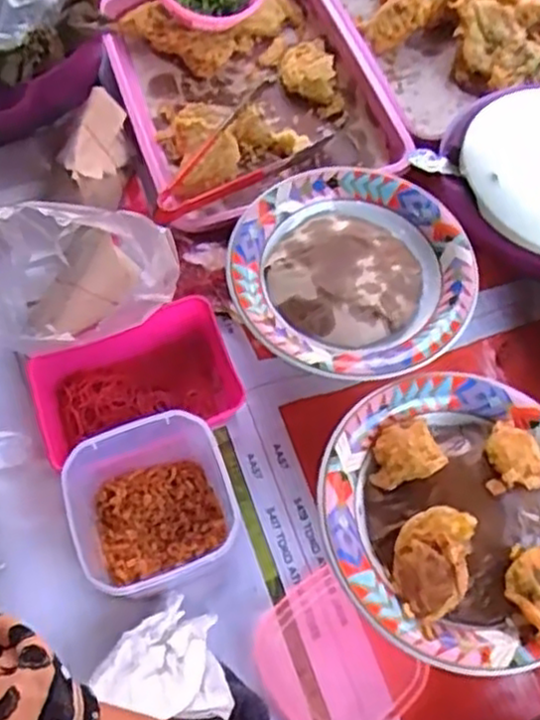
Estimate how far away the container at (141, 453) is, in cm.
55.9
